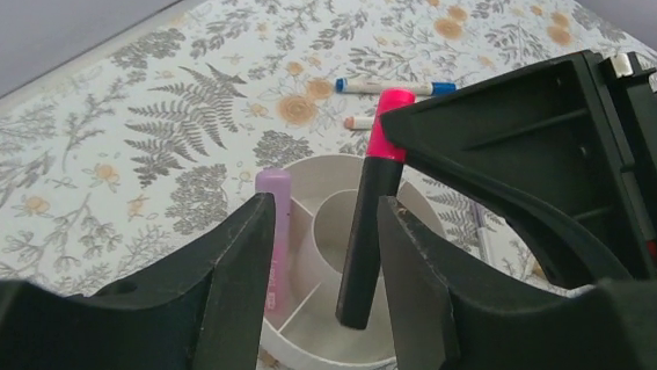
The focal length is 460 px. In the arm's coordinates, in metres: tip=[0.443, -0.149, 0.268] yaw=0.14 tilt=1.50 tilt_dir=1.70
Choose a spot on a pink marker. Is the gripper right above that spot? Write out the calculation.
Pink marker: pixel (272, 180)
Going straight down, the gripper lands at: (262, 355)
Gap right in the image ≈ -0.011 m, after correcting for the viewing angle (in raw pixels, the point is right of the landing spot)
Gap up in the image ≈ 0.083 m
Image right, in the arm's axes = (cos(yaw), sin(yaw)) = (cos(0.14), sin(0.14)) = (0.990, 0.140)
Image up, in the arm's axes = (-sin(yaw), cos(yaw)) = (-0.140, 0.990)
Move = gap right × image right + gap up × image up = -0.011 × (0.990, 0.140) + 0.083 × (-0.140, 0.990) = (-0.023, 0.081) m
New position = tip + move = (0.443, -0.149) + (-0.023, 0.081) = (0.420, -0.068) m
Length of the move = √((-0.023)² + 0.081²) = 0.084 m
Lined up (within 0.02 m)? 0.084 ≥ 0.02, so no
